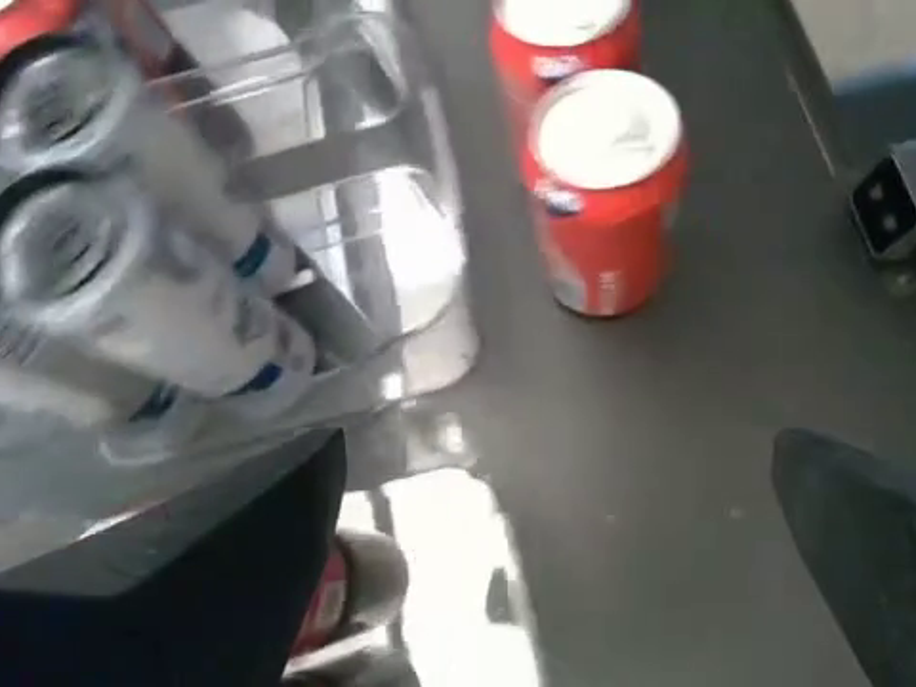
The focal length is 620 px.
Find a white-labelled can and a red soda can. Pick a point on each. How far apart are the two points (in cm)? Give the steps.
White-labelled can: pixel (69, 111), depth: about 22.5 cm
Red soda can: pixel (556, 39), depth: about 25.1 cm
Offset in the image plane: about 18.5 cm
Depth offset = 25.1 - 22.5 = 2.6 cm
Straight-line distance = sqrt(offset in the image plane^2 + depth offset^2) = sqrt(18.5^2 + 2.6^2) = 18.7 cm
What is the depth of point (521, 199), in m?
0.368
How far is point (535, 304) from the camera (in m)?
0.347
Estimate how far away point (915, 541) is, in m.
0.074
